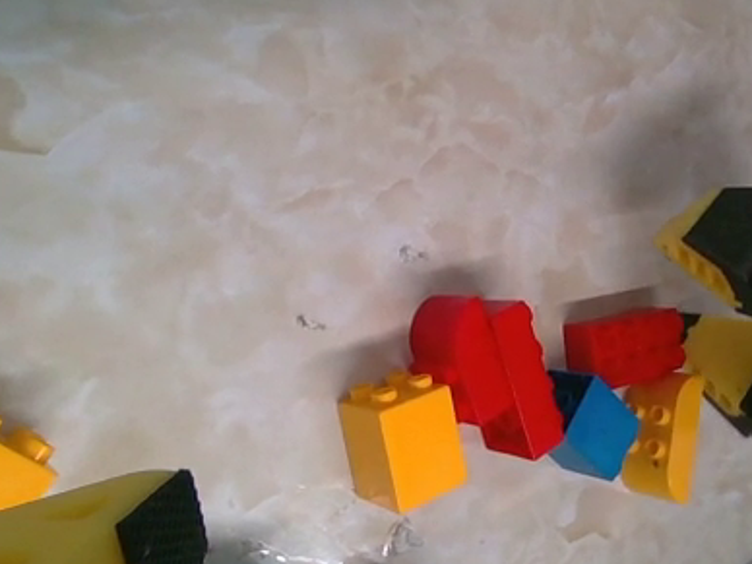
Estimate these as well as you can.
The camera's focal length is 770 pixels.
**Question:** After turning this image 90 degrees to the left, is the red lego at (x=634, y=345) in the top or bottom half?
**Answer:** top

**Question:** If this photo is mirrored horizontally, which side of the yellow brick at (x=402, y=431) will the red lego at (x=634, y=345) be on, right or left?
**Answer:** left

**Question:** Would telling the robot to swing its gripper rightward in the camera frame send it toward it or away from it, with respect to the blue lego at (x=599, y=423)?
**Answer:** toward it

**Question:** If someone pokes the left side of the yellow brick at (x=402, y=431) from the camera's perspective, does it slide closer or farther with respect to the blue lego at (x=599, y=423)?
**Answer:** closer

